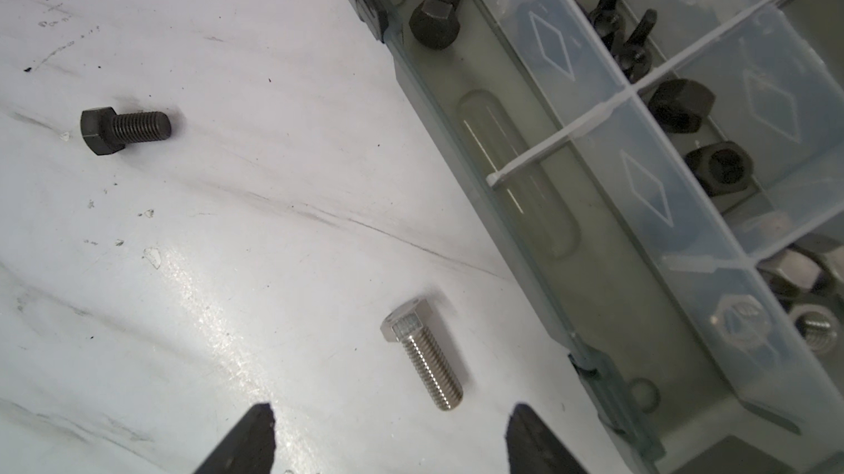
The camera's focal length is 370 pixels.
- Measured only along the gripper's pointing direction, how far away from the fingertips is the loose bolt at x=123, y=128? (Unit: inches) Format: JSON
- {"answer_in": 5.7}
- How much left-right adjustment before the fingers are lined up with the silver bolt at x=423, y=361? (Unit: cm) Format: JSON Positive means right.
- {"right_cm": 1.5}
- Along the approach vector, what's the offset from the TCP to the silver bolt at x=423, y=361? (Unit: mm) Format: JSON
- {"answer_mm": 72}
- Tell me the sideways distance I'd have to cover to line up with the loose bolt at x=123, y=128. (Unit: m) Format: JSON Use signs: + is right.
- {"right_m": -0.151}
